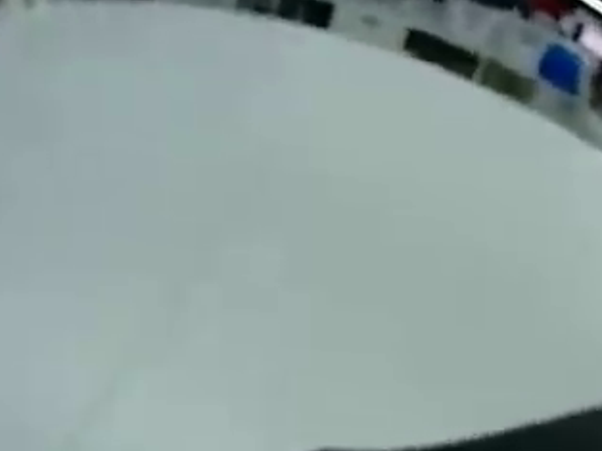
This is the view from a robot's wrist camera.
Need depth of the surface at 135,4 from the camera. Approx. 827 mm.
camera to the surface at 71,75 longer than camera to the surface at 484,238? Yes.
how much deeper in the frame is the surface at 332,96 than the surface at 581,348 Approx. 238 mm.
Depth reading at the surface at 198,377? Approx. 149 mm.
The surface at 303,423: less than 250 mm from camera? Yes.
